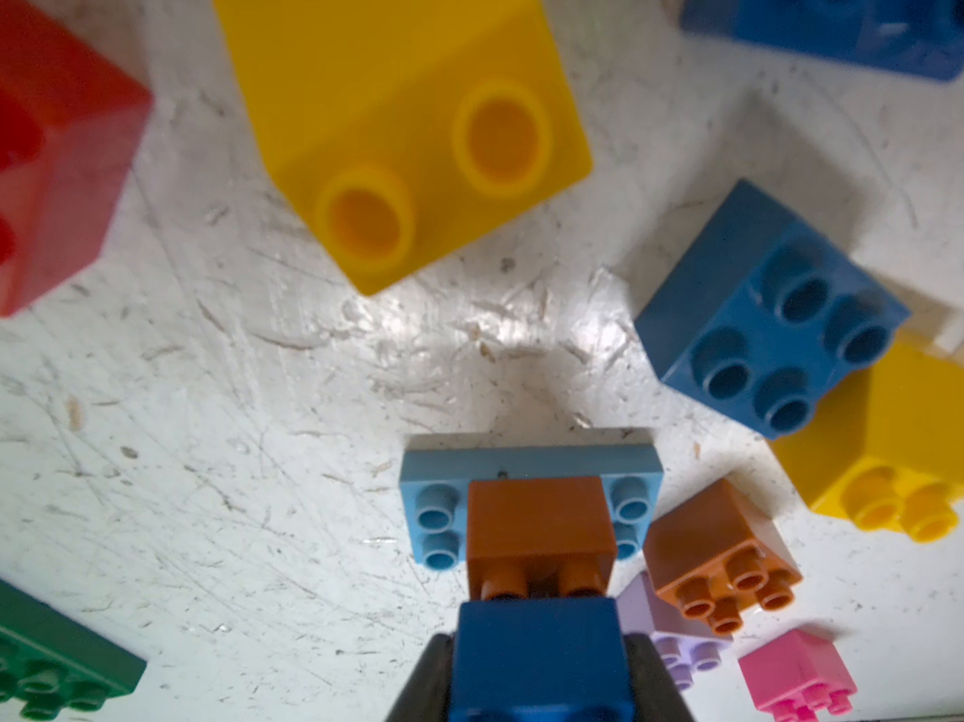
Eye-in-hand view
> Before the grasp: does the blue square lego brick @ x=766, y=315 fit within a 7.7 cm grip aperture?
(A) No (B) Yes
(B)
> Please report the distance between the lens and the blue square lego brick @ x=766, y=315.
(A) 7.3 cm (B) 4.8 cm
(A)
